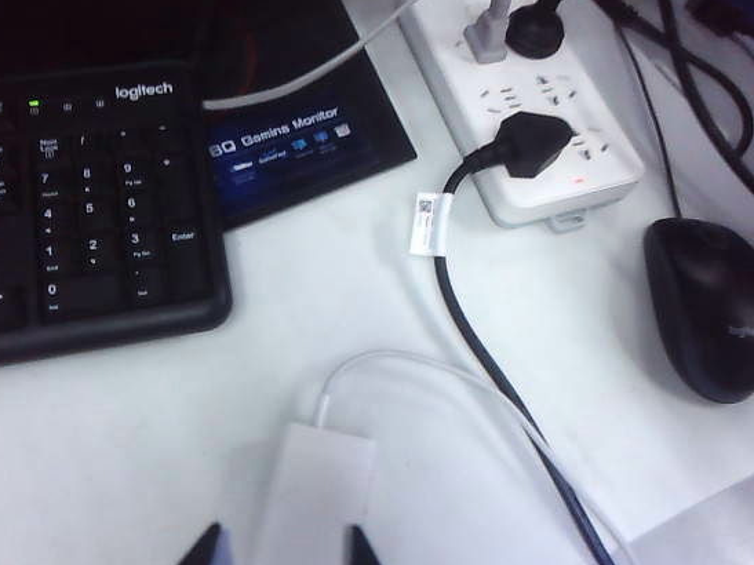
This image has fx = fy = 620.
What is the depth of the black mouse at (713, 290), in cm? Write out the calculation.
True size ≈ 10.6 cm
Edge pixels: (703, 220), (729, 403)
Size in the image = √((729 − 703)² + (403 − 220)²) = 185 px
Distance from the camera = focal length × true size ÷ size in the image = 620 × 10.6 ÷ 185 = 35.5 cm
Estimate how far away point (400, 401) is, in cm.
32.3
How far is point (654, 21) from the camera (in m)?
0.56
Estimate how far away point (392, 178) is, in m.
0.38
